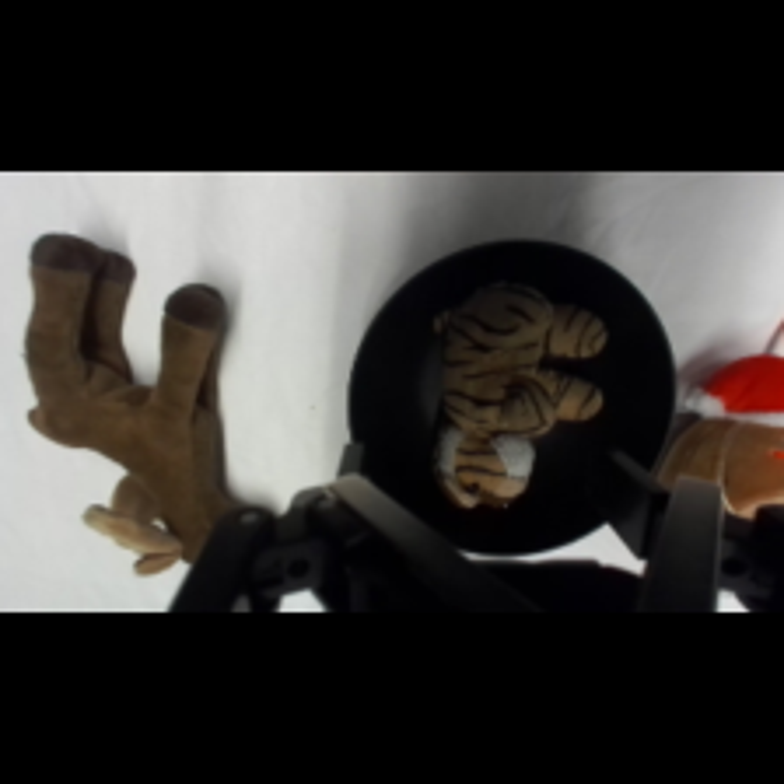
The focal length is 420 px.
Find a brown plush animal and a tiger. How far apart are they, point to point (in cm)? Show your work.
Brown plush animal: at (131, 393), depth: about 25.3 cm
Tiger: at (505, 407), depth: about 21.9 cm
Offset across the image: about 21.5 cm
Depth offset = 25.3 - 21.9 = 3.4 cm
Total distance = sqrt(offset across the image^2 + depth offset^2) = sqrt(21.5^2 + 3.4^2) = 21.8 cm
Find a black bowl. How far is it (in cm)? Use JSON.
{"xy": [390, 358], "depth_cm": 24.7}
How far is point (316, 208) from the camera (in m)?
0.261
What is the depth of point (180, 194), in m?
0.261
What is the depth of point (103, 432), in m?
0.251
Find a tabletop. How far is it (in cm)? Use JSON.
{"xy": [281, 229], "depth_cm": 26.4}
